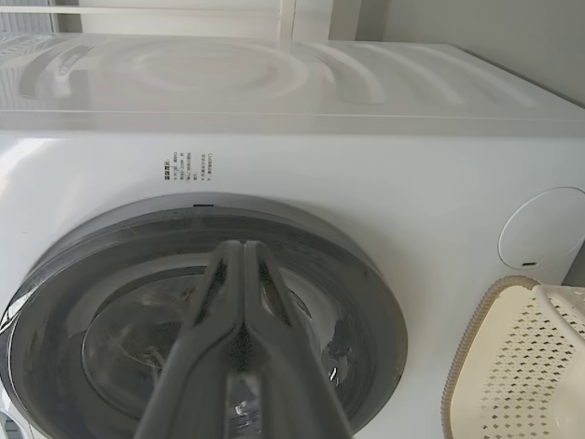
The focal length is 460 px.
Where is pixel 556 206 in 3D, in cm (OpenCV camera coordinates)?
(25.5, -1.4, 48.2)

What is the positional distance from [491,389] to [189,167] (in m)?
0.45

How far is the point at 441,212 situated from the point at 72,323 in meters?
0.39

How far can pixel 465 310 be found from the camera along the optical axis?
554 millimetres

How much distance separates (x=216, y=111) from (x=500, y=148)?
256mm

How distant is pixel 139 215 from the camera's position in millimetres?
386

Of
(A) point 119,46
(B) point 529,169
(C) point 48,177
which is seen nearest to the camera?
(C) point 48,177

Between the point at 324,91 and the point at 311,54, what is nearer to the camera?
the point at 324,91

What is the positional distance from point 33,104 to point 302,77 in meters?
0.28

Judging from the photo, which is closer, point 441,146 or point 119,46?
point 441,146

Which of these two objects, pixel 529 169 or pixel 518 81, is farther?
pixel 518 81

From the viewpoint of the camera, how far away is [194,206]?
1.281 feet

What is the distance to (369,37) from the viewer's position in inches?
35.65

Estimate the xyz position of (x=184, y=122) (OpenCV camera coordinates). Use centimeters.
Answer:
(-9.5, -8.5, 38.8)

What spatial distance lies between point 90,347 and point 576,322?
472mm

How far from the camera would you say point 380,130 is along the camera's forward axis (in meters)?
0.41

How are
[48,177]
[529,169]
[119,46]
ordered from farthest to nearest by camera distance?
1. [119,46]
2. [529,169]
3. [48,177]

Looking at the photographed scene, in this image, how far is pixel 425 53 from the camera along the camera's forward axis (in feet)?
2.05

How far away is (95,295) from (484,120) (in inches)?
16.21

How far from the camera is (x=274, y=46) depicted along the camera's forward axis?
59.1 centimetres

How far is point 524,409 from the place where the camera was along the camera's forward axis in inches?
23.50

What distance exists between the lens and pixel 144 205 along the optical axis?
0.40m

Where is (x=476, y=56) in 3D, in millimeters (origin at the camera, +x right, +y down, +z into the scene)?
(260, -233, 671)
